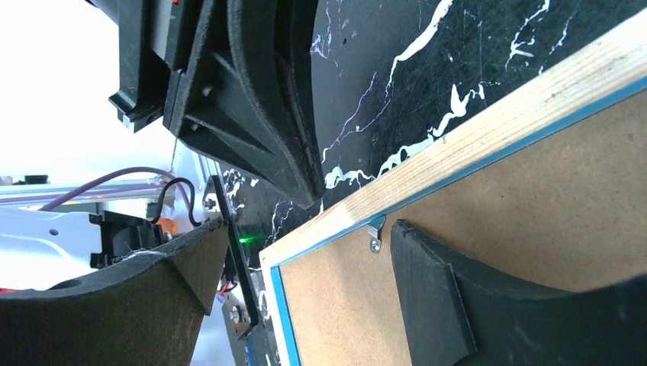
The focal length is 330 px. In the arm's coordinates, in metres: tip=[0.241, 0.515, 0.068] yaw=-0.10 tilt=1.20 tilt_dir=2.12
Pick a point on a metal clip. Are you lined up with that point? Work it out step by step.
Metal clip: pixel (376, 224)
Spot straight below the gripper: (355, 220)
Offset right in the picture ≈ 0.009 m
Offset up in the picture ≈ -0.002 m
Picture right, in the arm's axes = (cos(yaw), sin(yaw)) = (cos(-0.10), sin(-0.10)) = (0.995, -0.100)
Picture up, in the arm's axes = (-sin(yaw), cos(yaw)) = (0.100, 0.995)
Move = offset right × picture right + offset up × picture up = 0.009 × (0.995, -0.100) + (-0.002) × (0.100, 0.995) = (0.009, -0.003) m
Target = tip + move = (0.241, 0.515) + (0.009, -0.003) = (0.250, 0.512) m
Length of the move = √(0.009² + (-0.003)²) = 0.009 m
Lined up (within 0.02 m)? 0.009 < 0.02, so yes
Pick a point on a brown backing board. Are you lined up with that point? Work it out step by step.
Brown backing board: pixel (545, 215)
Spot straight below the gripper: (355, 220)
Offset right in the picture ≈ 0.081 m
Offset up in the picture ≈ 0.009 m
Picture right, in the arm's axes = (cos(yaw), sin(yaw)) = (cos(-0.10), sin(-0.10)) = (0.995, -0.100)
Picture up, in the arm's axes = (-sin(yaw), cos(yaw)) = (0.100, 0.995)
Move = offset right × picture right + offset up × picture up = 0.081 × (0.995, -0.100) + 0.009 × (0.100, 0.995) = (0.081, 0.001) m
Target = tip + move = (0.241, 0.515) + (0.081, 0.001) = (0.322, 0.516) m
Length of the move = √(0.081² + 0.001²) = 0.081 m
Lined up (within 0.02 m)? 0.081 ≥ 0.02, so no
